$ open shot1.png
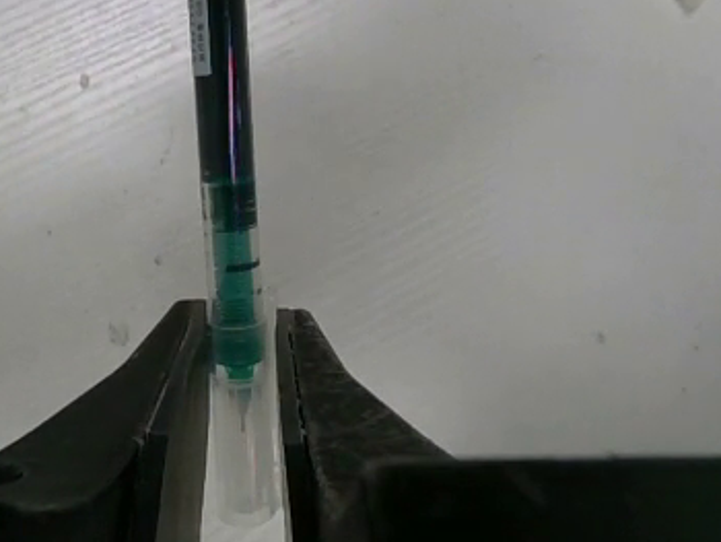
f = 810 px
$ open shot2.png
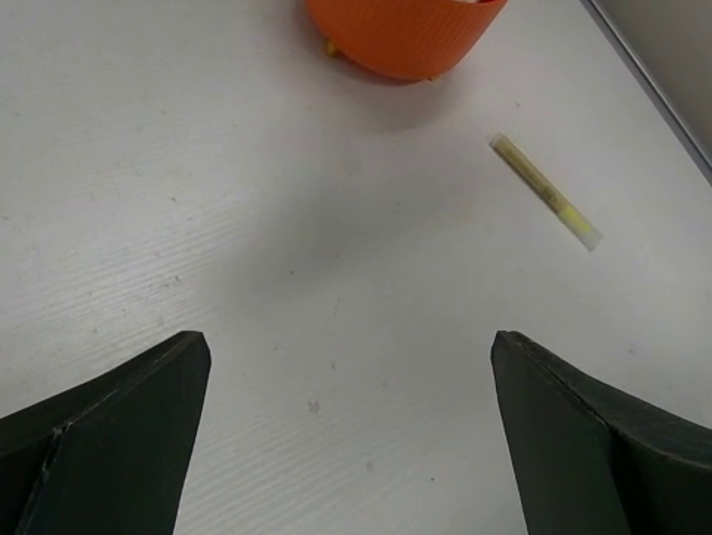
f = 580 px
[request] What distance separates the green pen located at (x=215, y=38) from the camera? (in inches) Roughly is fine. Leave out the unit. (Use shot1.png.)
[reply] 5
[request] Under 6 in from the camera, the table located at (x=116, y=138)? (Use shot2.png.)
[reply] No
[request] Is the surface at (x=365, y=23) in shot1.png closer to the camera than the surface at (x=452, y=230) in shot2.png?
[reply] Yes
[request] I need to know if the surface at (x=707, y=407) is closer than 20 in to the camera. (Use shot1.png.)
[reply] Yes
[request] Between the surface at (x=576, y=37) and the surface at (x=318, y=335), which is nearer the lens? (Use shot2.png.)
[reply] surface at (x=318, y=335)
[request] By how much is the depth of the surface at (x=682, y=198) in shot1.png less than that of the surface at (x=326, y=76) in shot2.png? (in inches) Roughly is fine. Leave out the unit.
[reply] 4
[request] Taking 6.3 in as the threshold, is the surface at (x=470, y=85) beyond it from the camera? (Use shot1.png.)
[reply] Yes
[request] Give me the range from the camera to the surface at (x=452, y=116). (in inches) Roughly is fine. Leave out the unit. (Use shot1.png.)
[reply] 12
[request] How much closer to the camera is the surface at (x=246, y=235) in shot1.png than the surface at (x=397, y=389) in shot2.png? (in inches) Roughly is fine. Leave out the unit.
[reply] 8
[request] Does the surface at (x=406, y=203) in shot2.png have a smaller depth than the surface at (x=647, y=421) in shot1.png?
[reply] No
